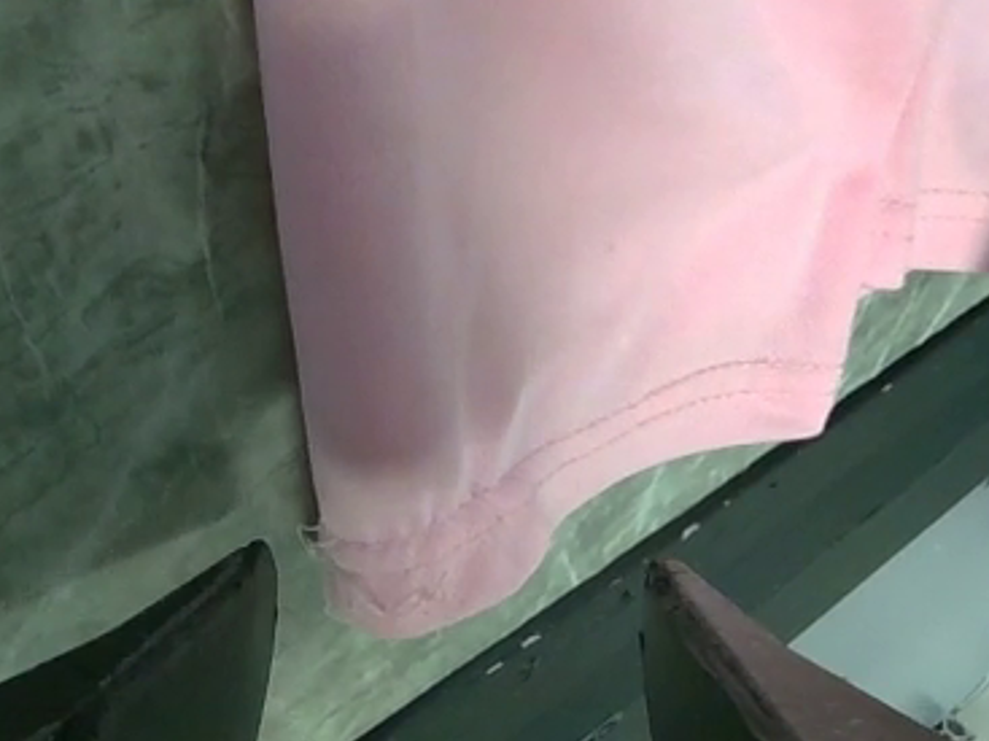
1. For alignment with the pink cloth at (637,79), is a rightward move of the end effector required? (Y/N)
Y
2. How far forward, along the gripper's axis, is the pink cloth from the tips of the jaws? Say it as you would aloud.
Fifty-five millimetres
